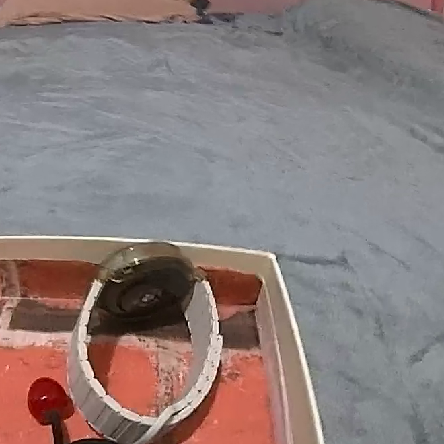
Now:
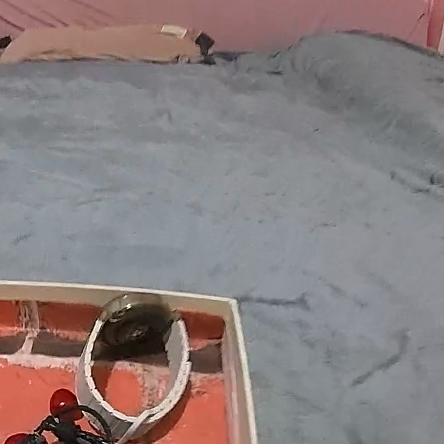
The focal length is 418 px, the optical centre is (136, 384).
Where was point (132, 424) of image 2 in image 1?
[149, 428]
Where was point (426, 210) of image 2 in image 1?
out of view
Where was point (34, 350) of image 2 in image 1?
[13, 325]
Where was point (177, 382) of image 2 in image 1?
[207, 364]
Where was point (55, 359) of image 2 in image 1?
[40, 335]
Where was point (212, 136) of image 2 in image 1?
[217, 86]
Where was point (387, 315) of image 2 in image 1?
[435, 280]
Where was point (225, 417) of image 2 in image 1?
[266, 408]
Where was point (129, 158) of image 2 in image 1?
[126, 106]
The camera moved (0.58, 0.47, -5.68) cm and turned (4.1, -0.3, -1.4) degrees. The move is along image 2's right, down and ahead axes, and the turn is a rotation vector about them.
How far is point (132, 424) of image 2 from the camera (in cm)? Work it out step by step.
Match in image 1: (149, 428)
Lens distortion: small
With the camera's turn undone = (149, 428) rotated by (-4.1, 0.3, 1.4) degrees = (150, 459)
Disparity in y = 459 - 424 = 35 px
Pixels from centre = 459 - 384 = 75 px
Depth = (focal length × move down - pixels from centre × move ahead) / disparity = (418 × 0.47 - 75 × (-5.68)) / 35 = (196.46 - (-426)) / 35 = 622.46 / 35 = 17.8 cm
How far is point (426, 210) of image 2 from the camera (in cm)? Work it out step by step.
Match in image 1: out of view, so can't triangulate
Depth by eye ≈ 39.9 cm
